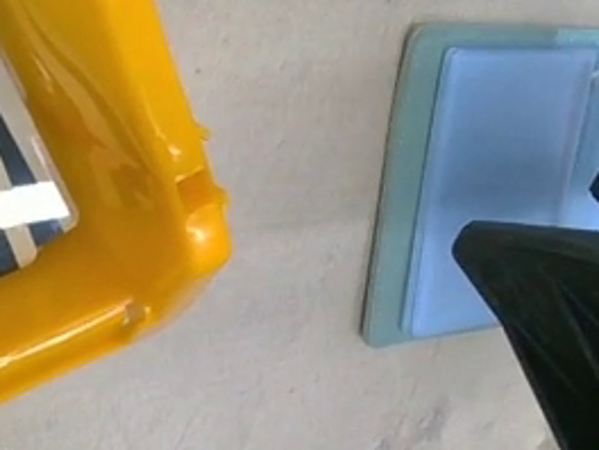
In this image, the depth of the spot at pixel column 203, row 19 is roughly 26 centimeters.
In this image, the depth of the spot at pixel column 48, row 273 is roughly 23 centimeters.
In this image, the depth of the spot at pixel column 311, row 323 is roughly 31 centimeters.
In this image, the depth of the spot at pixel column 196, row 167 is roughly 18 centimeters.
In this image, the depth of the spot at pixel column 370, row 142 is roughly 30 centimeters.
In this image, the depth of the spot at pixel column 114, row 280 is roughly 22 centimeters.
